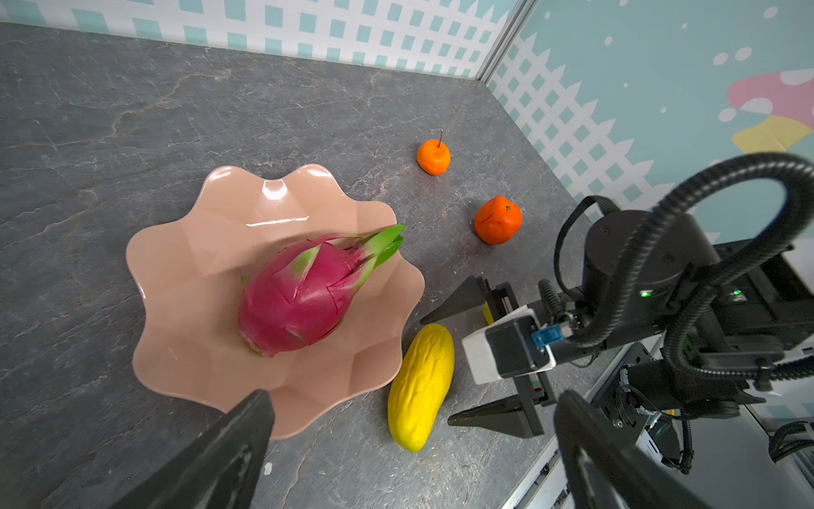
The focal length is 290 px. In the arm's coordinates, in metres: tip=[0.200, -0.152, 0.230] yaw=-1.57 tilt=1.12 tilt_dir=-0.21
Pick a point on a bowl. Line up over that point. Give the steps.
Bowl: at (193, 257)
Where the gripper would land: (313, 442)
Offset right in the picture ~ -0.137 m
Offset up in the picture ~ 0.133 m
Picture right, in the arm's axes = (cos(yaw), sin(yaw)) = (cos(-1.57), sin(-1.57)) = (0.001, -1.000)
Picture up, in the arm's axes = (-sin(yaw), cos(yaw)) = (1.000, 0.001)
Move = offset right * picture right + offset up * picture up = -0.137 * (0.001, -1.000) + 0.133 * (1.000, 0.001) = (0.133, 0.137) m
Target = tip + move = (0.200, -0.152) + (0.133, 0.137) = (0.333, -0.015) m
Length of the move = sqrt(0.133**2 + 0.137**2) = 0.191 m
Lined up already (within 0.02 m)? 0.191 >= 0.02, so no
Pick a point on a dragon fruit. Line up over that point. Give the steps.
Dragon fruit: at (298, 295)
Where the gripper would land: (313, 442)
Offset right in the picture ~ -0.040 m
Offset up in the picture ~ 0.093 m
Picture right, in the arm's axes = (cos(yaw), sin(yaw)) = (cos(-1.57), sin(-1.57)) = (0.001, -1.000)
Picture up, in the arm's axes = (-sin(yaw), cos(yaw)) = (1.000, 0.001)
Move = offset right * picture right + offset up * picture up = -0.040 * (0.001, -1.000) + 0.093 * (1.000, 0.001) = (0.093, 0.040) m
Target = tip + move = (0.200, -0.152) + (0.093, 0.040) = (0.293, -0.112) m
Length of the move = sqrt(0.093**2 + 0.040**2) = 0.101 m
Lined up already (within 0.02 m)? 0.101 >= 0.02, so no
